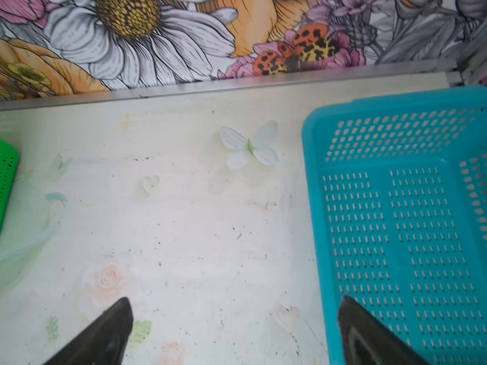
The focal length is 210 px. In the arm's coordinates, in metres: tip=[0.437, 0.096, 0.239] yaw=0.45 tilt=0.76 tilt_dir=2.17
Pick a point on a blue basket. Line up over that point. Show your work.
Blue basket: pixel (421, 165)
Where the gripper would land: (254, 271)
Error right in the picture ≈ 0.257 m
Error up in the picture ≈ 0.142 m
Picture right, in the arm's axes = (cos(yaw), sin(yaw)) = (cos(0.45), sin(0.45)) = (0.900, 0.435)
Picture up, in the arm's axes = (-sin(yaw), cos(yaw)) = (-0.435, 0.900)
Move = error right × picture right + error up × picture up = 0.257 × (0.900, 0.435) + 0.142 × (-0.435, 0.900) = (0.170, 0.240) m
Goal = tip + move = (0.437, 0.096) + (0.170, 0.240) = (0.607, 0.336) m
Length of the move = √(0.170² + 0.240²) = 0.294 m
Lined up before the move (within 0.02 m)? 0.294 ≥ 0.02, so no
